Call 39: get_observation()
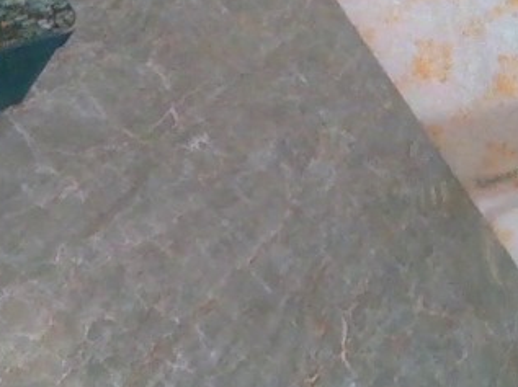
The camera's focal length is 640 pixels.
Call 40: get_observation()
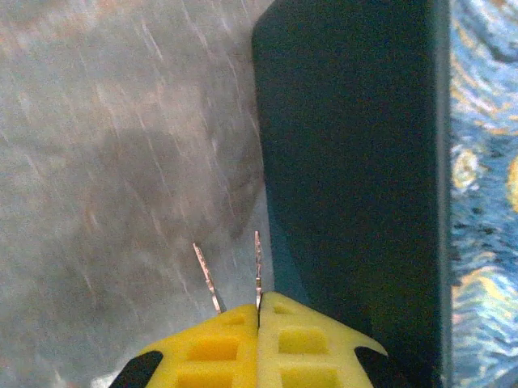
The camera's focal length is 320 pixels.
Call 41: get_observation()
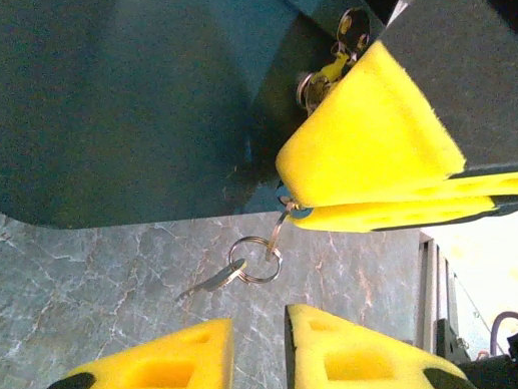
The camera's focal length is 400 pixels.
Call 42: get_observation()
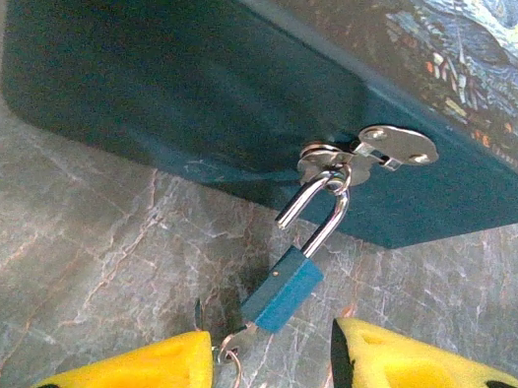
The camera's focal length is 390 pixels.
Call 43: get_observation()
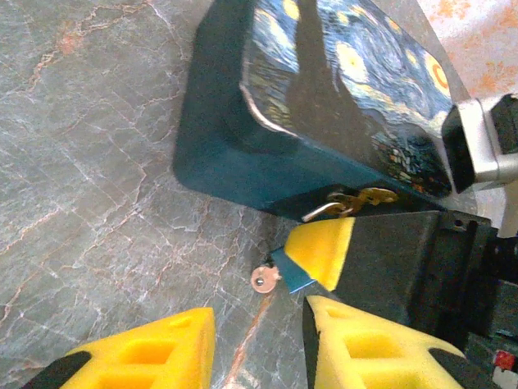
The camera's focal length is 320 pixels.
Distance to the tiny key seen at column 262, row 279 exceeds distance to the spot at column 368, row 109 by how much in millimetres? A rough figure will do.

24 millimetres

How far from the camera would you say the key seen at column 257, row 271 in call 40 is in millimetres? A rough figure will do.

120 millimetres

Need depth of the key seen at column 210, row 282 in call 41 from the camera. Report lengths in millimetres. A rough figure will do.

203 millimetres

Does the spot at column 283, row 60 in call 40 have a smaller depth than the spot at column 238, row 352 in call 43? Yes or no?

Yes

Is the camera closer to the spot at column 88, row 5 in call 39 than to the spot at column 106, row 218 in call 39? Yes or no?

No

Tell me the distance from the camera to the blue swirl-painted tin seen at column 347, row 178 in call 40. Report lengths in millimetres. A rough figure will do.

71 millimetres

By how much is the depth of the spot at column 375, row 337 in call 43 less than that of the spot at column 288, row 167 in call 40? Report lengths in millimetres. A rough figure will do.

27 millimetres

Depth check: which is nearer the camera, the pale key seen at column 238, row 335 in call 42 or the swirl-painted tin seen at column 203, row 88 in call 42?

The swirl-painted tin

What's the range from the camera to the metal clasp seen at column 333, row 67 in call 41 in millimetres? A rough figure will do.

117 millimetres

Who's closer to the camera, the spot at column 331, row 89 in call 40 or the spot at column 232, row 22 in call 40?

The spot at column 331, row 89 in call 40

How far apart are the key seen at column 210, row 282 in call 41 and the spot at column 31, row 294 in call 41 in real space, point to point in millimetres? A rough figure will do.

85 millimetres

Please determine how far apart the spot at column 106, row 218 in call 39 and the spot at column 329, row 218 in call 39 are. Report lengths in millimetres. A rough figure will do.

221 millimetres

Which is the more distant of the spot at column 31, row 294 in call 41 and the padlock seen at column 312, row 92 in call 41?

The spot at column 31, row 294 in call 41

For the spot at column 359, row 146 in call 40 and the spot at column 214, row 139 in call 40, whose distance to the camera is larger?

The spot at column 214, row 139 in call 40

